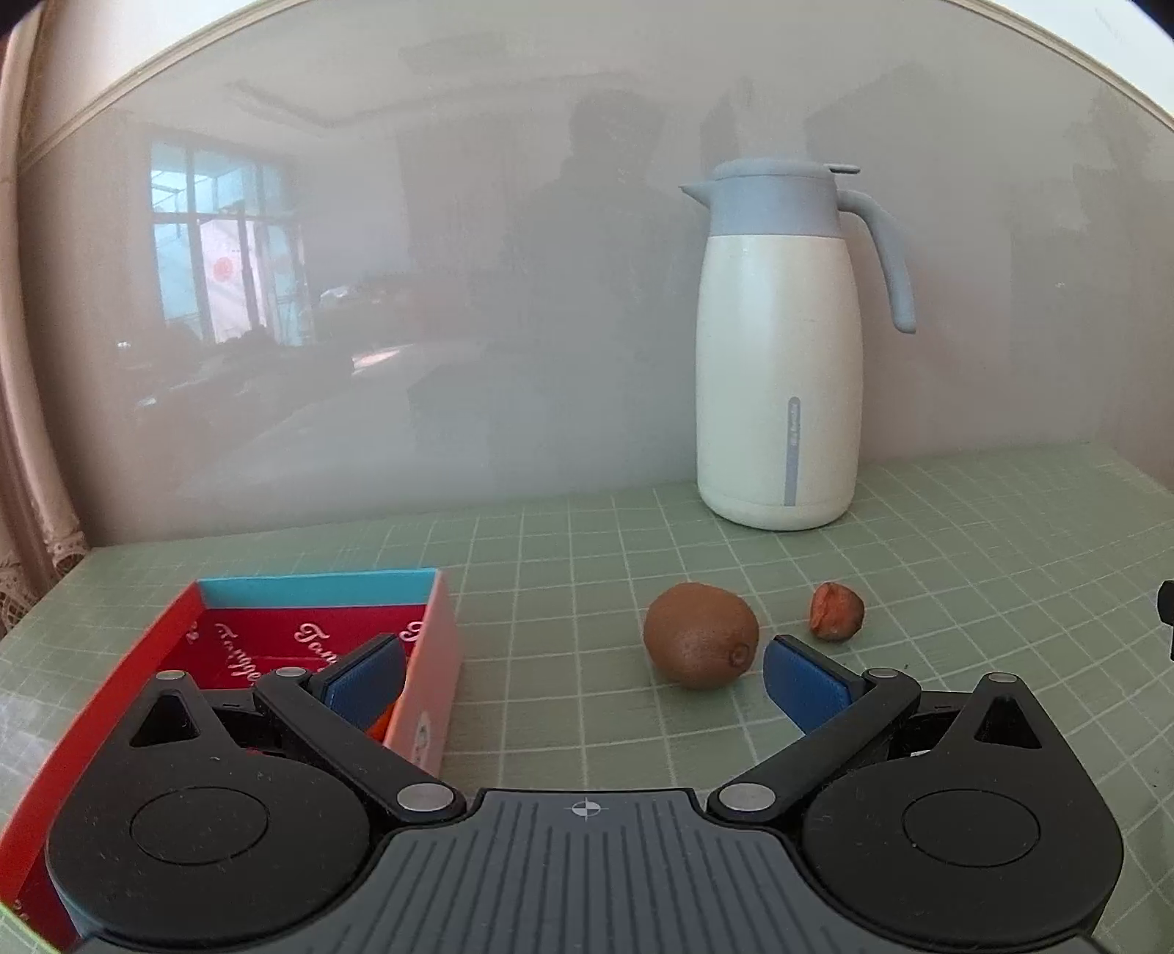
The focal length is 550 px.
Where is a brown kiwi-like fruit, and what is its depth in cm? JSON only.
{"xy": [698, 630], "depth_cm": 23.4}
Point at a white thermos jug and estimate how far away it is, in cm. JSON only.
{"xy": [780, 352], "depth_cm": 32.8}
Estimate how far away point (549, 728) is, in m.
0.24
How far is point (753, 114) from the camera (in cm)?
36.0
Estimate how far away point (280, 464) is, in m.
0.47
